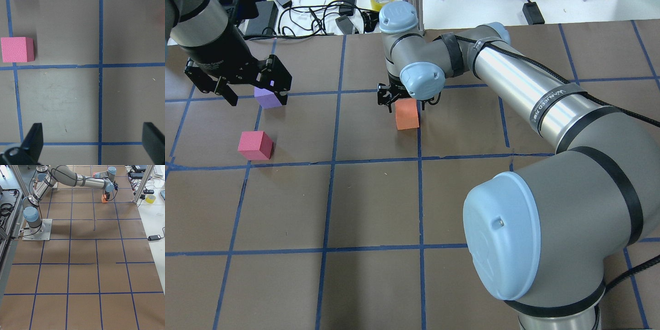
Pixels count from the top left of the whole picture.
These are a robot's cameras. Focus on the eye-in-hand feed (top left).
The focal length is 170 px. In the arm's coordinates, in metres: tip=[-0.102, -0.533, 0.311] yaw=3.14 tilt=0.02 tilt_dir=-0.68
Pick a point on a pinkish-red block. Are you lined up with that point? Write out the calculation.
Pinkish-red block: pixel (17, 49)
Where the gripper would land: (88, 77)
Offset right in the picture ~ -0.166 m
Offset up in the picture ~ 0.077 m
Picture right, in the arm's axes = (cos(yaw), sin(yaw)) = (cos(3.14), sin(3.14)) = (-1.000, 0.002)
Picture up, in the arm's axes = (-sin(yaw), cos(yaw)) = (-0.002, -1.000)
Move = offset right * picture right + offset up * picture up = -0.166 * (-1.000, 0.002) + 0.077 * (-0.002, -1.000) = (0.166, -0.077) m
New position = tip + move = (-0.102, -0.533) + (0.166, -0.077) = (0.064, -0.610) m
Distance to move = sqrt(0.166**2 + (-0.077)**2) = 0.183 m
Lined up (within 0.02 m)? 0.183 >= 0.02, so no
